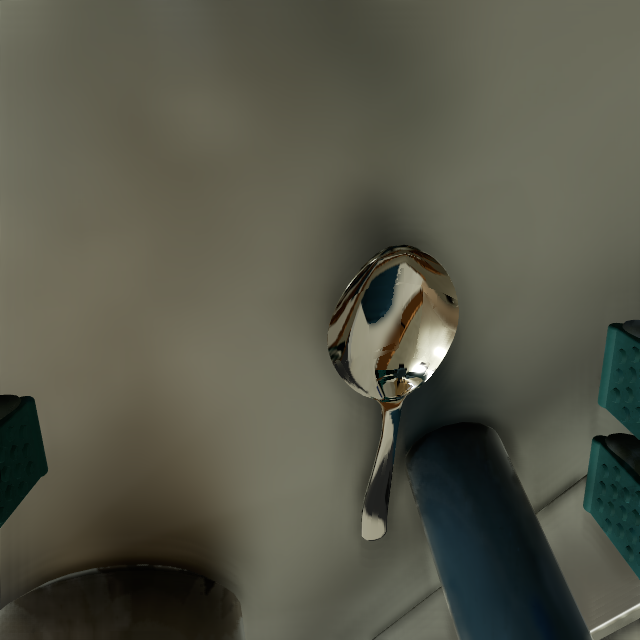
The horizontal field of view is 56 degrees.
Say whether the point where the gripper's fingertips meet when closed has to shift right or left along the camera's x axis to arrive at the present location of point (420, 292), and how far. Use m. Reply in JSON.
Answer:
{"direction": "right", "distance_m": 0.030}

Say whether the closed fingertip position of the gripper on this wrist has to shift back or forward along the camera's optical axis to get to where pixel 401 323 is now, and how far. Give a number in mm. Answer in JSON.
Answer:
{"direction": "forward", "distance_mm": 60}

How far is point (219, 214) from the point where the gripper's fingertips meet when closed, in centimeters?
6.1

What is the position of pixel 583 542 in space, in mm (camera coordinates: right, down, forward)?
(125, 105, 282)

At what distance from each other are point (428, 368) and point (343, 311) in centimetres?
3.8

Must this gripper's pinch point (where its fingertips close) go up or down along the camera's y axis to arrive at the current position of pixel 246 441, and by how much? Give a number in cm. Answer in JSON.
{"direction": "down", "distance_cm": 2.2}

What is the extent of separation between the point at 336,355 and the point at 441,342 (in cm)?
3.3

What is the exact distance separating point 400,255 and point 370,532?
17.3 centimetres

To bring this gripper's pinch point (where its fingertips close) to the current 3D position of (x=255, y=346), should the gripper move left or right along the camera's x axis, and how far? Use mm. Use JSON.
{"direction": "left", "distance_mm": 20}

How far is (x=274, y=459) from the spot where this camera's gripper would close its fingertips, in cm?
11.2

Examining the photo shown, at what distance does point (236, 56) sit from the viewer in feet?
0.414

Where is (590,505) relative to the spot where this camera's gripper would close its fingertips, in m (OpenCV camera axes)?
(0.060, 0.018, 0.004)

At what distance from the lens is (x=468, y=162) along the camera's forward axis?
0.155m

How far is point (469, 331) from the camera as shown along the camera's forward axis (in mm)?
201

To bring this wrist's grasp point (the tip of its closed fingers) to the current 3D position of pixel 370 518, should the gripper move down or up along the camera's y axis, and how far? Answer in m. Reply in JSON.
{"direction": "down", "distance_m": 0.069}

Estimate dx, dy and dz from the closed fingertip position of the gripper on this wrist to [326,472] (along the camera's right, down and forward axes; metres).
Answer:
(0.003, 0.040, 0.120)

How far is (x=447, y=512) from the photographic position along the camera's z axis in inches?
8.56

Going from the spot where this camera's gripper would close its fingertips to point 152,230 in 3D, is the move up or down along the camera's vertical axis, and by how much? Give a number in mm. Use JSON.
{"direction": "up", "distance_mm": 46}

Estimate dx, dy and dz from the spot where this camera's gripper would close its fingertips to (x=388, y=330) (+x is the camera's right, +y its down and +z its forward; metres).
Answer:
(0.022, -0.020, 0.061)

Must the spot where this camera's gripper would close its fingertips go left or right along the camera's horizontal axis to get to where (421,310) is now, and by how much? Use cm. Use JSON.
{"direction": "right", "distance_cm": 3.1}
